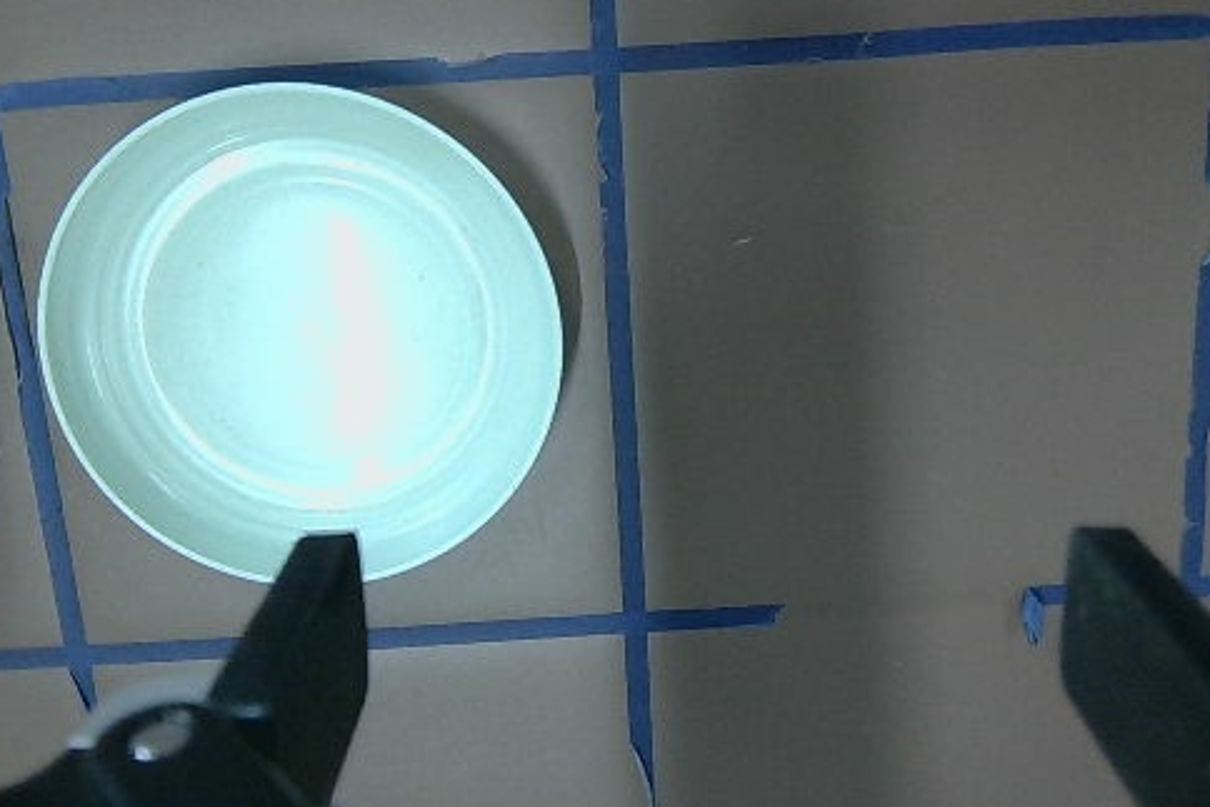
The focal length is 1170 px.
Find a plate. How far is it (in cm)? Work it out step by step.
Position in the image: (298, 326)
Edge pixels: (38, 331), (558, 331)
Size in the image = 558 - 38 = 520 px
Actual size ≈ 19.8 cm
Depth = focal length × actual size / size in the image = 1170 × 19.8 / 520 = 44.5 cm
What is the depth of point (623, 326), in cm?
47.0
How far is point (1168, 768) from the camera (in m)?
0.117
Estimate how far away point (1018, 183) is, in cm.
46.1
